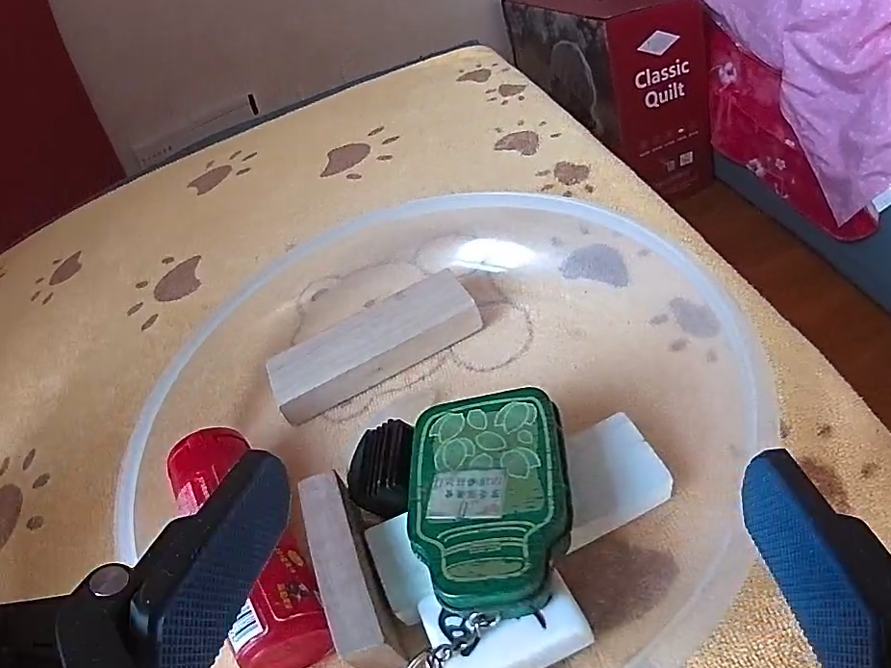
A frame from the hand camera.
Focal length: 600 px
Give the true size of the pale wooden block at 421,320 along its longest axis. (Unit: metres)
about 0.090m

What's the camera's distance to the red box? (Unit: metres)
about 1.209m

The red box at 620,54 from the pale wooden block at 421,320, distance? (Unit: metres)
about 1.135m

